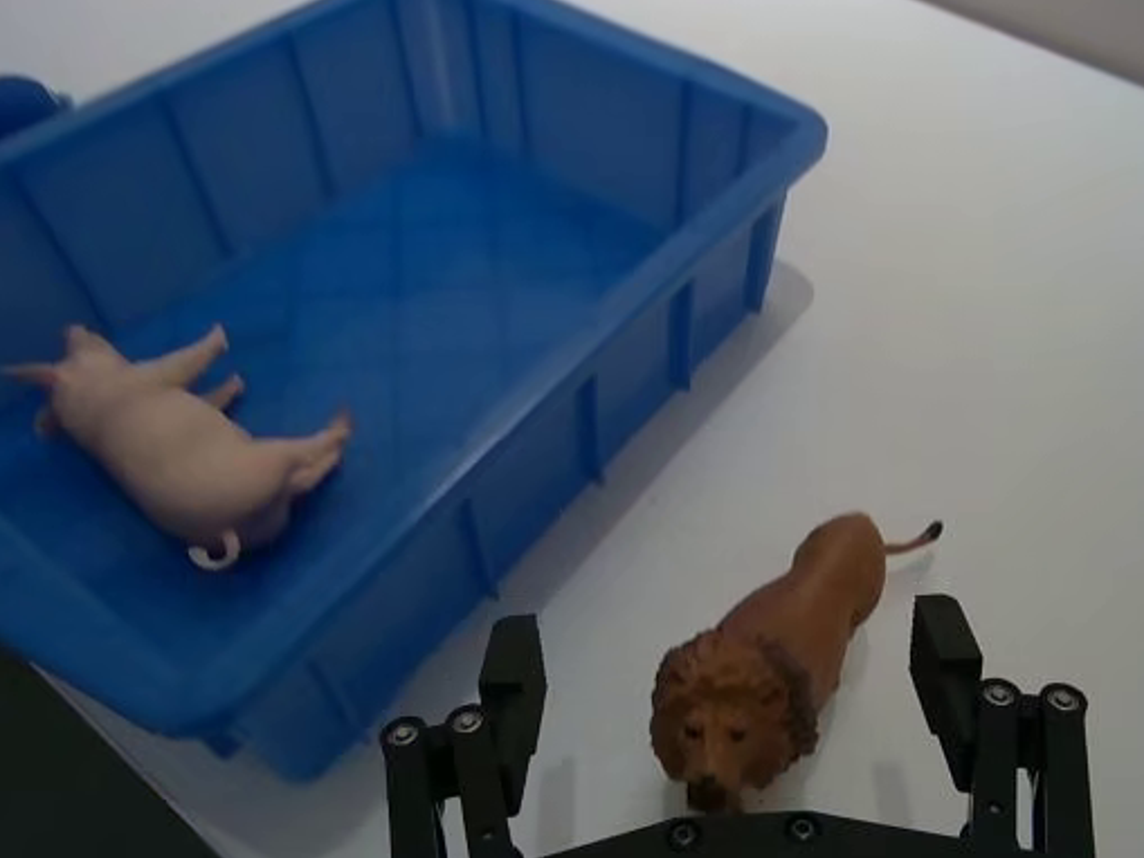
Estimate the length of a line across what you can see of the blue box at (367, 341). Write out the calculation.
True size ~ 17.7 cm
Endpoints: (106, 99), (556, 516)
Size in the image = sqrt((556 - 106)**2 + (516 - 99)**2) = 614 px
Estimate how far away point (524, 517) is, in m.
0.237
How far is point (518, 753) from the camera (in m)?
0.146
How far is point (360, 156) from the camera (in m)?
0.336
